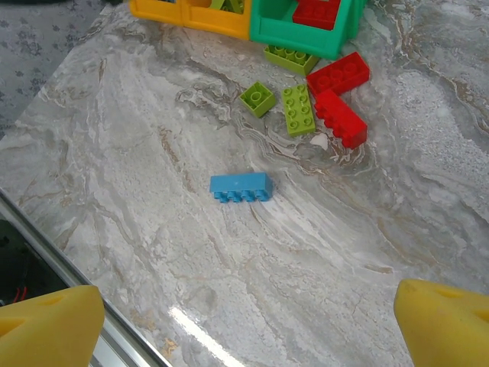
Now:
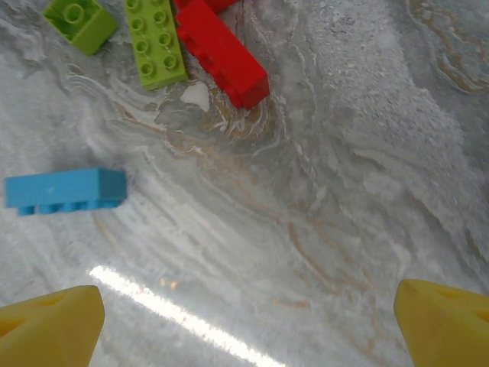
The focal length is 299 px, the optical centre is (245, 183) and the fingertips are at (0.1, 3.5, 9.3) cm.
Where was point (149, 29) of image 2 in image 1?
[295, 104]
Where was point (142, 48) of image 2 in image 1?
[291, 114]
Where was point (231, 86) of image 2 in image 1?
[346, 133]
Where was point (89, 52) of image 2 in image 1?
[259, 116]
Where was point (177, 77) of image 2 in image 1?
[310, 129]
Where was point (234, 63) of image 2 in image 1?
[348, 121]
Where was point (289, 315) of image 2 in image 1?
[377, 277]
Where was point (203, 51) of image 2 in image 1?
[330, 115]
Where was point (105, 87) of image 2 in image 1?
[264, 135]
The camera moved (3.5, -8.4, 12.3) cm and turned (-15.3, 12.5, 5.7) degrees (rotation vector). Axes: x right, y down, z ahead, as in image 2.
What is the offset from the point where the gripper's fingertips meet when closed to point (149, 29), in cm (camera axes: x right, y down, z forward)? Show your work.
In image 1: (295, 104)
Lens distortion: small
With the camera's turn undone = (295, 104) rotated by (15.3, -12.5, -5.7) degrees = (218, 9)
Disparity in x = 218 - 149 = 69 px
Pixels from centre = 218 - 245 = -27 px
Depth = (focal length * move right - pixels from centre * move ahead) / disparity = (299 * 3.5 - (-27) * 12.3) / 69 = (1046.5 - (-332.1)) / 69 = 1378.6 / 69 = 20.0 cm
Right of the camera = (x - centre x) * depth / focal length = (149 - 245) * 20.0 / 299 = -6.4 cm
Down from the camera = (y - centre y) * depth / focal length = (29 - 183) * 20.0 / 299 = -10.3 cm
From the fingertips = (right, down, depth) - fingertips = (-6.4, -10.3, 20.0) - (0.1, 3.5, 9.3) = (-6.5, -13.8, 10.7) cm
Would closing now pinch that exact spot? no
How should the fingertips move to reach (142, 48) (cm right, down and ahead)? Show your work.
In image 1: (291, 114)
Lens distortion: small
With the camera's turn undone = (291, 114) rotated by (15.3, -12.5, -5.7) degrees = (214, 21)
Disparity in x = 214 - 142 = 72 px
Pixels from centre = 214 - 245 = -31 px
Depth = (focal length * move right - pixels from centre * move ahead) / disparity = (299 * 3.5 - (-31) * 12.3) / 72 = (1046.5 - (-381.3)) / 72 = 1427.8 / 72 = 19.8 cm
Right of the camera = (x - centre x) * depth / focal length = (142 - 245) * 19.8 / 299 = -6.8 cm
Down from the camera = (y - centre y) * depth / focal length = (48 - 183) * 19.8 / 299 = -8.9 cm
From the fingertips = (right, down, depth) - fingertips = (-6.8, -8.9, 19.8) - (0.1, 3.5, 9.3) = (-6.9, -12.4, 10.5) cm
Would closing now pinch that exact spot? no
